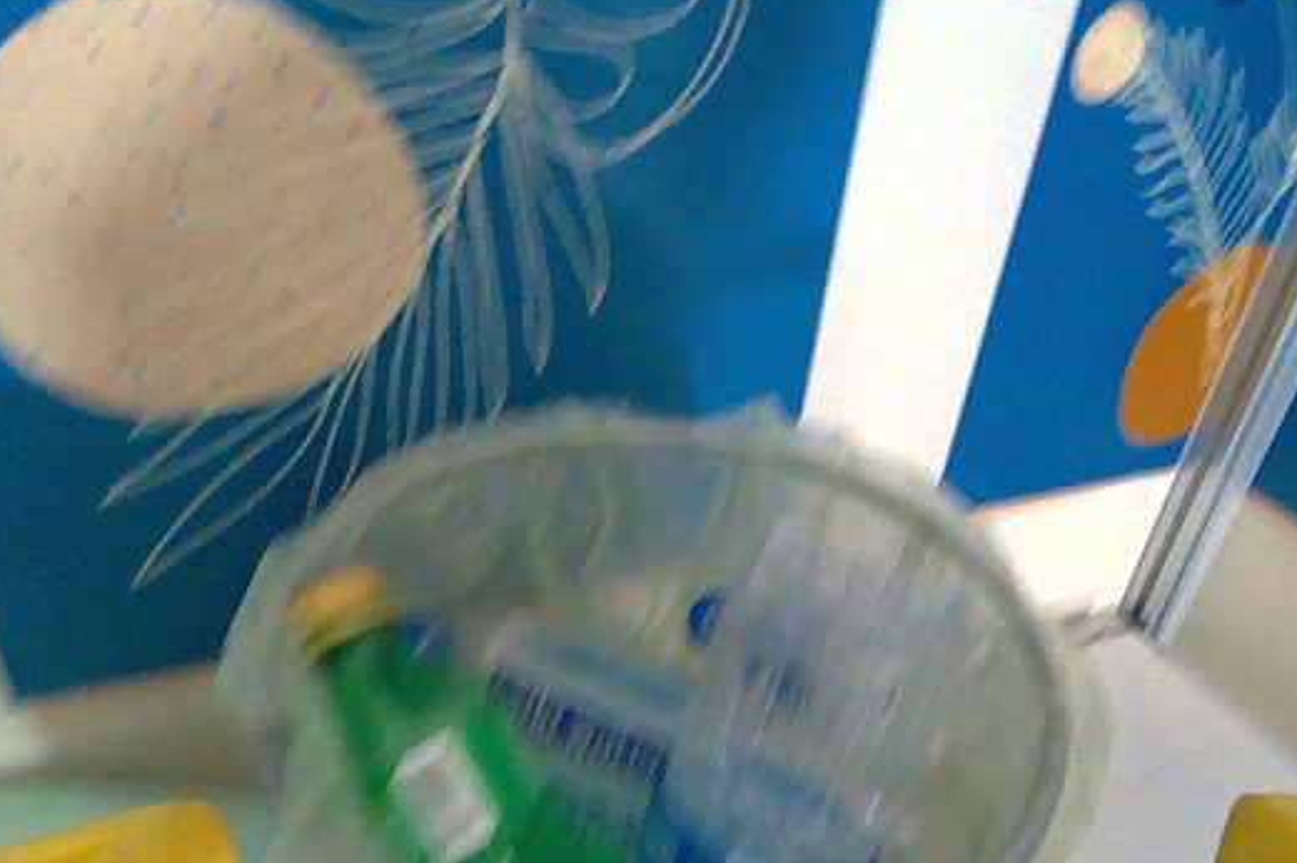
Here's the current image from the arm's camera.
[request] Depth of the barcode label at (442,791) from the viewer (cm)? Number only.
[reply] 28.0
[request] How long is the barcode label at (442,791), measured along its longest visible side (cm)? Number only.
[reply] 3.5
[request] Could a parallel gripper set to 5.4 centimeters close around the barcode label at (442,791)? Answer yes or no.
[reply] yes
